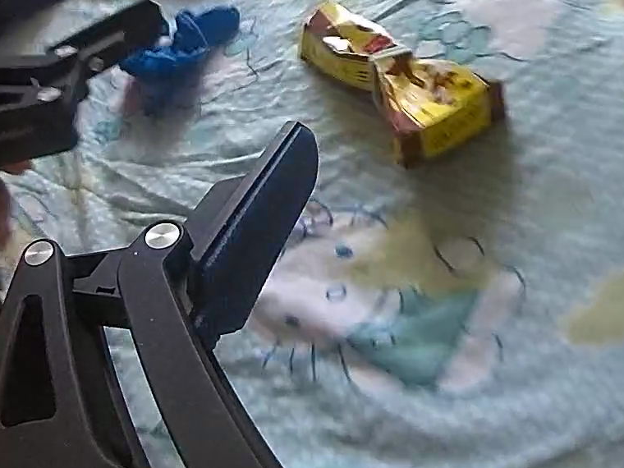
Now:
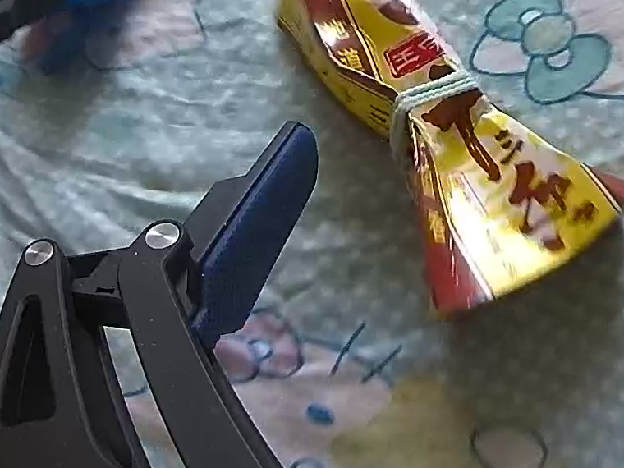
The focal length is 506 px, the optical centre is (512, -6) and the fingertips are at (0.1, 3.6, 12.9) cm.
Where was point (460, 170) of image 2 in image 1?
[407, 90]
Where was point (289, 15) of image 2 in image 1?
[307, 49]
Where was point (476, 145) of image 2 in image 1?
[414, 77]
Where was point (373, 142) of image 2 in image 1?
[362, 100]
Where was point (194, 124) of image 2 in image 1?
[257, 119]
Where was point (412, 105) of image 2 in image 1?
[378, 59]
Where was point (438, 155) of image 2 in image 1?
[396, 88]
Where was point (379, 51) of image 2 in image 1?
[360, 46]
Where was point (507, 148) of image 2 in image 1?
[427, 72]
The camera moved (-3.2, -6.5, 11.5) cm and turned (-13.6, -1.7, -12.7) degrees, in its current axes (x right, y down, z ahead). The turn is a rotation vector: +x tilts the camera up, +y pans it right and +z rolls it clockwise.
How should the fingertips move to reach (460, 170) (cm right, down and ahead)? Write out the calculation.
In image 1: (407, 90)
Lens distortion: small
Corrected for the turn = (407, 90) rotated by (13.6, 1.7, 12.7) degrees = (419, -54)
Parallax in y = -54 − 170 = -224 px
Pixels from centre = -54 − (-6) = -48 px
Depth = (focal length × move down − pixels from centre × move ahead) ÷ parallax = (506 × (-6.5) − (-48) × 11.5) ÷ (-224) = (-3289 − (-552)) ÷ (-224) = -2737 ÷ (-224) = 12.2 cm
Right of the camera ≈ -1.3 cm
Down from the camera ≈ 4.4 cm
From the fingertips = (right, down, depth) − fingertips = (-1.3, 4.4, 12.2) − (0.1, 3.6, 12.9) = (-1.4, 0.8, -0.7) cm
Between the fingers? yes
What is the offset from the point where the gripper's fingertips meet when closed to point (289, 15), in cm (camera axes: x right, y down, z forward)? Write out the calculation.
In image 1: (307, 49)
Lens distortion: large, but it has little effect on this depth
Corrected for the turn = (307, 49) rotated by (13.6, 1.7, 12.7) degrees = (328, -116)
Parallax in y = -116 − 15 = -131 px
Pixels from centre = -116 − (-6) = -110 px
Depth = (focal length × move down − pixels from centre × move ahead) ÷ parallax = (506 × (-6.5) − (-110) × 11.5) ÷ (-131) = (-3289 − (-1265)) ÷ (-131) = -2024 ÷ (-131) = 15.5 cm
Right of the camera ≈ -7.4 cm
Down from the camera ≈ 0.7 cm
From the fingertips = (right, down, depth) − fingertips = (-7.4, 0.7, 15.5) − (0.1, 3.6, 12.9) = (-7.5, -2.9, 2.6) cm
Between the fingers? no
